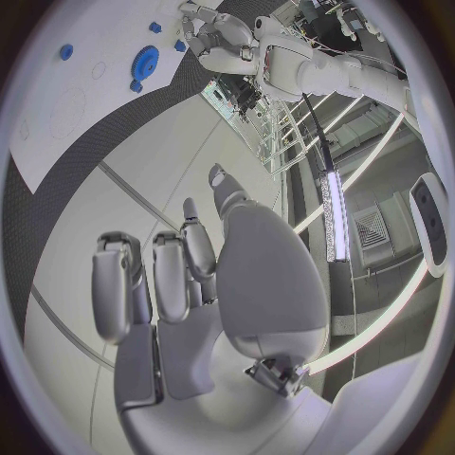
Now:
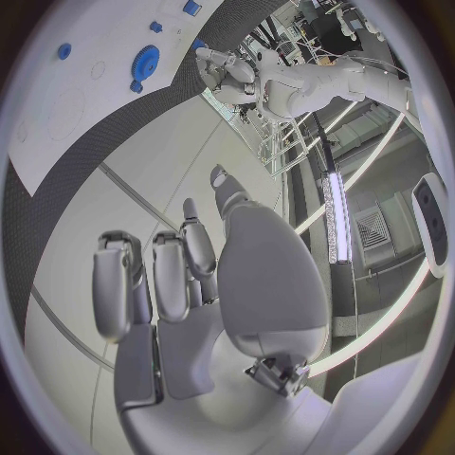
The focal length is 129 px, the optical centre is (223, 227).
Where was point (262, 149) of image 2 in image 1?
[261, 148]
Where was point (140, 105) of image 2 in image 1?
[140, 104]
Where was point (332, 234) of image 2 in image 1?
[330, 233]
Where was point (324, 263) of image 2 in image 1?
[323, 262]
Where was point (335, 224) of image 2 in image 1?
[333, 223]
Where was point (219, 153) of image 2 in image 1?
[218, 152]
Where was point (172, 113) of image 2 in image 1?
[172, 112]
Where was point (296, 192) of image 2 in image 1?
[295, 192]
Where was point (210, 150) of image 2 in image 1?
[210, 149]
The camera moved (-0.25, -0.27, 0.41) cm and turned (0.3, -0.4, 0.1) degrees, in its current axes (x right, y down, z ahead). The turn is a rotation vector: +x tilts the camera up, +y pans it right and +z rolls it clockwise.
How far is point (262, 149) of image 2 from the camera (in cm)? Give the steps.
Match in image 1: (261, 148)
Lens distortion: too large to triangulate
Estimated depth ≈ 282.4 cm
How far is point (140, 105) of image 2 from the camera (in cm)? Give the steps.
Match in image 1: (140, 104)
Lens distortion: too large to triangulate
Estimated depth ≈ 21.7 cm
